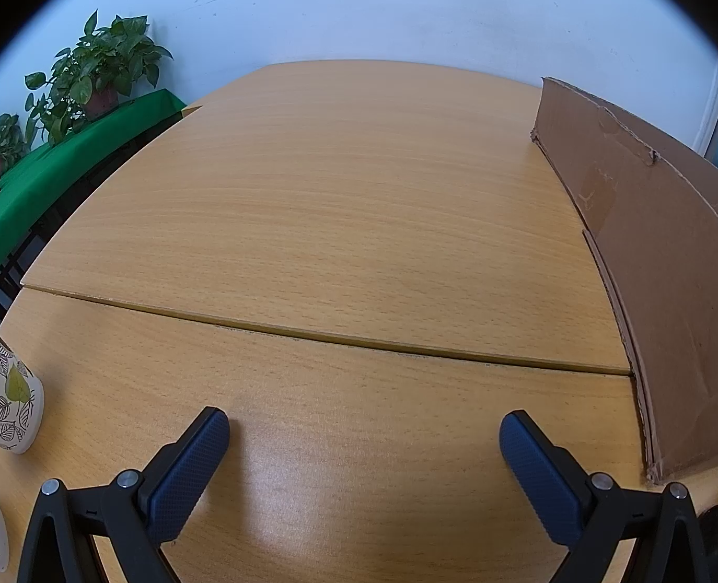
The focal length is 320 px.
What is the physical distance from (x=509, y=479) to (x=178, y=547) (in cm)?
12.8

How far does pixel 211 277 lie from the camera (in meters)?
0.165

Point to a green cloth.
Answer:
(47, 174)

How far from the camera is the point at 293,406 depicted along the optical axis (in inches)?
4.67

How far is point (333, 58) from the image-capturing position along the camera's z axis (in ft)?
2.107

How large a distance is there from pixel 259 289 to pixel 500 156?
9.71 inches

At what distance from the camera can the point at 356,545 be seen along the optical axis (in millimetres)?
84

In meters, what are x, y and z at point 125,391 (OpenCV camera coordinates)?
(-0.111, 0.045, 0.119)

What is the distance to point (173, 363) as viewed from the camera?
130mm

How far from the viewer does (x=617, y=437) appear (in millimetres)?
100

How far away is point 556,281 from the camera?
161 mm

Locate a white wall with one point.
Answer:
(360, 11)

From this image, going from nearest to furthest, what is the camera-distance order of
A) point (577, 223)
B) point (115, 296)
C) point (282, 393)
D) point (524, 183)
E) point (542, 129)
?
point (282, 393) < point (115, 296) < point (577, 223) < point (524, 183) < point (542, 129)

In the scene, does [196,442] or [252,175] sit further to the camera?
[252,175]

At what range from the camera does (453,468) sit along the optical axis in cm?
10.1

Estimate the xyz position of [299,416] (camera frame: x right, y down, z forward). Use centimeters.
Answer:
(-2.3, 4.8, 11.6)

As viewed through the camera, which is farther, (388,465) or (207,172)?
(207,172)

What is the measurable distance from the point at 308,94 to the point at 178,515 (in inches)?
19.52

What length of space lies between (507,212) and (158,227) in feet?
0.809
